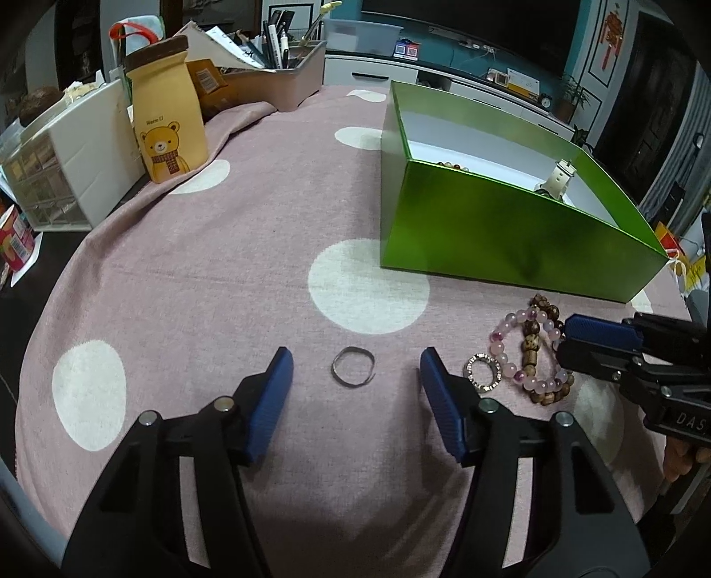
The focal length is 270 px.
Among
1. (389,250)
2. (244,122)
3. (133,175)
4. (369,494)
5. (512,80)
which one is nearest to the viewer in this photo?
(369,494)

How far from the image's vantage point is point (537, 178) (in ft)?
0.96

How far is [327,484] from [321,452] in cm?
1.6

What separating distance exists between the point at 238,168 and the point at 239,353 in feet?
0.58

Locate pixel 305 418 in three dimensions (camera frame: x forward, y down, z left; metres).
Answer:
(0.110, 0.061, 0.022)

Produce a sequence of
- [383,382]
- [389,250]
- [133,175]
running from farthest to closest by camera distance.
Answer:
[133,175], [389,250], [383,382]

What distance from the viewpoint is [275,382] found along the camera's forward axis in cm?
9.4

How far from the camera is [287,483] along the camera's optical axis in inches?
3.57

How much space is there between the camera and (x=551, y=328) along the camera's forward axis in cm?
14.6

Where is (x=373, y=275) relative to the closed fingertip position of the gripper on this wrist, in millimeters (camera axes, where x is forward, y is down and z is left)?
(32, -39, -11)

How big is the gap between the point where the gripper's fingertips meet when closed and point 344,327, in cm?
1.6

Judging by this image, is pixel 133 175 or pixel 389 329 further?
pixel 133 175

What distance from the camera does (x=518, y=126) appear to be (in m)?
0.24

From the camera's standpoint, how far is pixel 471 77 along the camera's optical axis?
4.496 ft

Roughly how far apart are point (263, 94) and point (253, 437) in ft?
1.29

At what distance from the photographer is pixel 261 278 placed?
0.500ft

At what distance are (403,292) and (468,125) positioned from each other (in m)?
0.23

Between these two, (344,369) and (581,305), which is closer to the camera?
(344,369)

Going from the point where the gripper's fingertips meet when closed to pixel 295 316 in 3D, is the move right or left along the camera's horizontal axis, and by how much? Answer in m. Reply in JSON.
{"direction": "left", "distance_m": 0.031}

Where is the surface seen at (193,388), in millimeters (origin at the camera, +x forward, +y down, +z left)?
(109, 52, 79)

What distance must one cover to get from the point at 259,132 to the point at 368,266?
231 millimetres

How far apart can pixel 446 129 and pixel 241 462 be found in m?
0.34

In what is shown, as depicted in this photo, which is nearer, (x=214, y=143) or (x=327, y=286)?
(x=327, y=286)

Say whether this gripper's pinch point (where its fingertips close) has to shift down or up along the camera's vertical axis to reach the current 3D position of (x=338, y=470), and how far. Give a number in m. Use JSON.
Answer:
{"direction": "down", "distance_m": 0.046}

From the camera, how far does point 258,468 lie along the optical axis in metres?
0.09

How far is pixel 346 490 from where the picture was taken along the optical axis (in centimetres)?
9.2

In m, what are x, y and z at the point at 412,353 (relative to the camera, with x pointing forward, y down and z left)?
(0.135, 0.036, -0.029)
